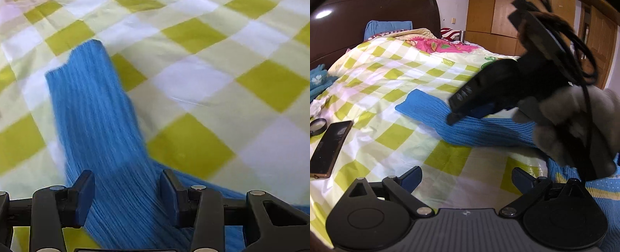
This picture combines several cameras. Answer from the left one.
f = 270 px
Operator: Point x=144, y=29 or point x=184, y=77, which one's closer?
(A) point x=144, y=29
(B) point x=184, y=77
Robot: (B) point x=184, y=77
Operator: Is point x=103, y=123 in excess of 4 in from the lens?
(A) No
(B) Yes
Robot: (B) Yes
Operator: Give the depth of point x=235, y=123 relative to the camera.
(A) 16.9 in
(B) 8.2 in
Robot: (B) 8.2 in
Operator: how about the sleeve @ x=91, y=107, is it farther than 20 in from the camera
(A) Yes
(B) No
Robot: (B) No
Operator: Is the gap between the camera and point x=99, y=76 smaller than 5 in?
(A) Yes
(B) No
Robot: (B) No
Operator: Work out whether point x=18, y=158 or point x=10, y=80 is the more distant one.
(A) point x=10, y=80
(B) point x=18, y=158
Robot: (A) point x=10, y=80
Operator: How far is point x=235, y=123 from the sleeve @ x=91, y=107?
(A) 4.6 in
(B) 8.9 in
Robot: (A) 4.6 in
